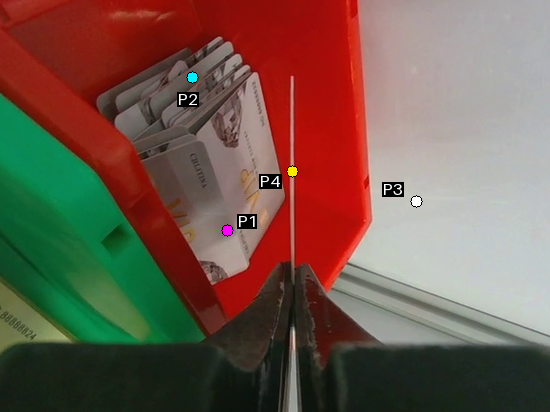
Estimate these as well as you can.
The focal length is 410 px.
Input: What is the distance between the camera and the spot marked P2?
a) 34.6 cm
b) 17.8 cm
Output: b) 17.8 cm
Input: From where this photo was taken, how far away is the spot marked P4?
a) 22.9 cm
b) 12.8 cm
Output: a) 22.9 cm
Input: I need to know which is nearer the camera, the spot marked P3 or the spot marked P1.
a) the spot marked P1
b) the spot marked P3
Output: a) the spot marked P1
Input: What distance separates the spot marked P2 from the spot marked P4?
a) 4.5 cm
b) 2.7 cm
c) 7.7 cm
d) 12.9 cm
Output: c) 7.7 cm
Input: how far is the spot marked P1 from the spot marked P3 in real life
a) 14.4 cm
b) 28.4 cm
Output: a) 14.4 cm
